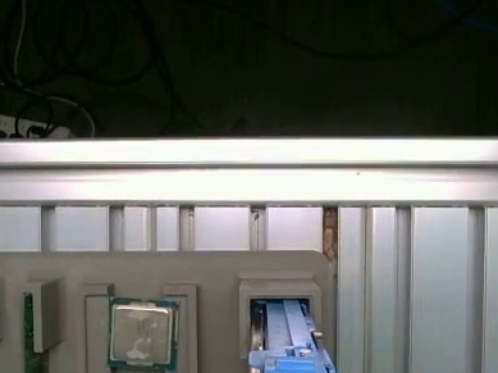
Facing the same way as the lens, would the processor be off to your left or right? left
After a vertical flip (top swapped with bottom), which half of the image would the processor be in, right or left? left
